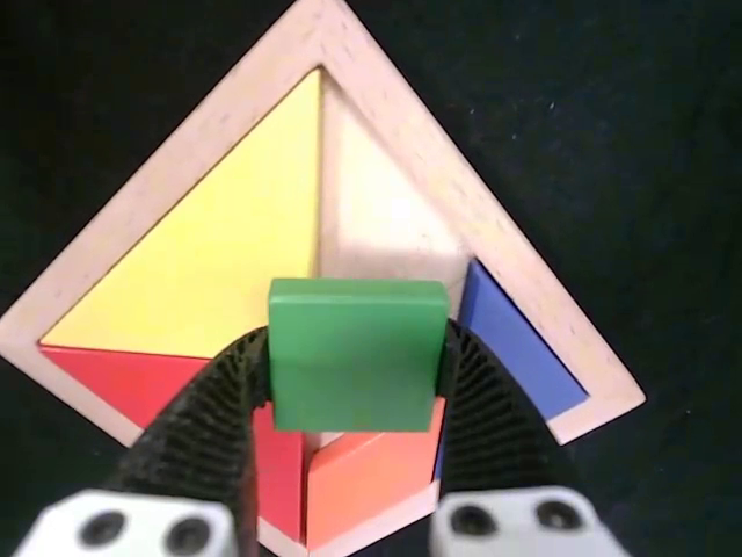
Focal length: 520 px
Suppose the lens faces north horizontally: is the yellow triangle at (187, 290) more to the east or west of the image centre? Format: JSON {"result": "west"}
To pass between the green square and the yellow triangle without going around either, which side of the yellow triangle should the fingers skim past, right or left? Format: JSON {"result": "right"}
